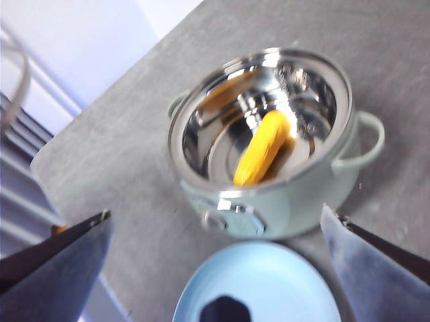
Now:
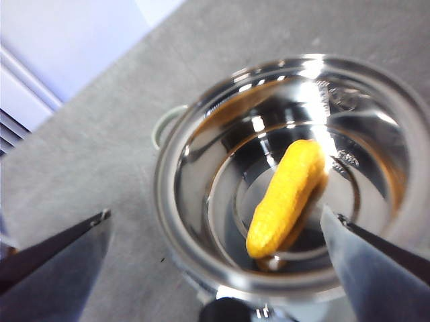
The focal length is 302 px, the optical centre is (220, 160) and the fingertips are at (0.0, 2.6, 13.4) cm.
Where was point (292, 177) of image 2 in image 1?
[265, 136]
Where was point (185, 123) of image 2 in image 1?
[190, 101]
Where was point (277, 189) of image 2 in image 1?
[254, 144]
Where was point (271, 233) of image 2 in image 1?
[249, 173]
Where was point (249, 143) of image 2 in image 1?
[238, 119]
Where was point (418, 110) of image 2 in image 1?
[343, 80]
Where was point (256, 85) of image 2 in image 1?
[240, 74]
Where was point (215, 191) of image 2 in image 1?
[213, 153]
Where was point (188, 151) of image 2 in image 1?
[193, 121]
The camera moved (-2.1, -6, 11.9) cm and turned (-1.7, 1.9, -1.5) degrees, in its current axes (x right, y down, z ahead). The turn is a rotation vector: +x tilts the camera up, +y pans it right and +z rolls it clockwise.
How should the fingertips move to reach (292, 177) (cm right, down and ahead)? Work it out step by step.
Match in image 1: (265, 136)
Lens distortion: small
Without the rotation = (265, 136) rotated by (1.7, -1.9, 1.5) degrees = (256, 128)
Parallax in y = 128 - 177 = -49 px
Pixels from centre = 128 - 160 = -32 px
Depth = (focal length · move down - pixels from centre · move ahead) / parallax = (302 · (-6) - (-32) · 11.9) / (-49) = (-1812 - (-380.8)) / (-49) = -1431.2 / (-49) = 29.2 cm
Right of the camera = (x - centre x) · depth / focal length = (292 - 220) · 29.2 / 302 = 7.0 cm
Down from the camera = (y - centre y) · depth / focal length = (177 - 160) · 29.2 / 302 = 1.6 cm
Offset = (right, down, depth) - fingertips = (7.0, 1.6, 29.2) - (0.0, 2.6, 13.4) = (7.0, -1.0, 15.8) cm
Between the fingers? no
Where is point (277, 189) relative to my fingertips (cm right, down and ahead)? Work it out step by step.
Match in image 1: (254, 144)
Lens distortion: small
Without the rotation = (254, 144) rotated by (1.7, -1.9, 1.5) degrees = (244, 136)
Parallax in y = 136 - 189 = -53 px
Pixels from centre = 136 - 160 = -24 px
Depth = (focal length · move down - pixels from centre · move ahead) / parallax = (302 · (-6) - (-24) · 11.9) / (-53) = (-1812 - (-285.6)) / (-53) = -1526.4 / (-53) = 28.8 cm
Right of the camera = (x - centre x) · depth / focal length = (277 - 220) · 28.8 / 302 = 5.4 cm
Down from the camera = (y - centre y) · depth / focal length = (189 - 160) · 28.8 / 302 = 2.8 cm
Offset = (right, down, depth) - fingertips = (5.4, 2.8, 28.8) - (0.0, 2.6, 13.4) = (5.4, 0.2, 15.4) cm
Between the fingers? no
